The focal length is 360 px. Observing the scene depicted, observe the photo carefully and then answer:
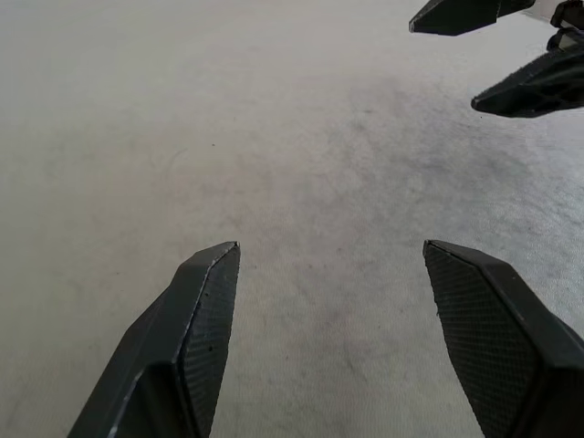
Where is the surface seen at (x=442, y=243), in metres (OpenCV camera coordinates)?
(0.041, 0.006, 0.101)

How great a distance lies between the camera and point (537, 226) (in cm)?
18.3

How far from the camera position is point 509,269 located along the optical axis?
7.6cm

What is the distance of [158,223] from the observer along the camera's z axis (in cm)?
15.3

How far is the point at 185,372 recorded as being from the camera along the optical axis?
6.1 cm

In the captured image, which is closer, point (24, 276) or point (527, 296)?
point (527, 296)

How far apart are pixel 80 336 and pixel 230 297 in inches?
2.36

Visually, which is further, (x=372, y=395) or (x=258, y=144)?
(x=258, y=144)

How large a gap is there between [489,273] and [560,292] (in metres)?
0.113

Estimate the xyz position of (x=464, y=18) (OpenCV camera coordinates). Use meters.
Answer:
(0.093, -0.112, 0.196)

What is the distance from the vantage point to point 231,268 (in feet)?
0.321

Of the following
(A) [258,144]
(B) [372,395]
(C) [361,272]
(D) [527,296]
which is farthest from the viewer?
(A) [258,144]

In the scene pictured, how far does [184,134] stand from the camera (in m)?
0.197

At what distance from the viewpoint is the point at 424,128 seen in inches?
9.19

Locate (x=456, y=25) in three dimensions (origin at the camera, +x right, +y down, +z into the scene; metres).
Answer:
(0.089, -0.111, 0.200)

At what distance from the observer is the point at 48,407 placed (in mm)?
102

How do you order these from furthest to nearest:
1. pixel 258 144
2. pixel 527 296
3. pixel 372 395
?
pixel 258 144
pixel 372 395
pixel 527 296

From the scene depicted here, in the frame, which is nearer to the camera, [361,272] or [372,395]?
[372,395]

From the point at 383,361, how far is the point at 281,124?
14.7 cm

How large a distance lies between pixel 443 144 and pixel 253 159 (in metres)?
0.119

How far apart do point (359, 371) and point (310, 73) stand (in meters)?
0.219

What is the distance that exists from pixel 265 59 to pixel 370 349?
8.99 inches

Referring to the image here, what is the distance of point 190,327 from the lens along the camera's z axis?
6.4 cm
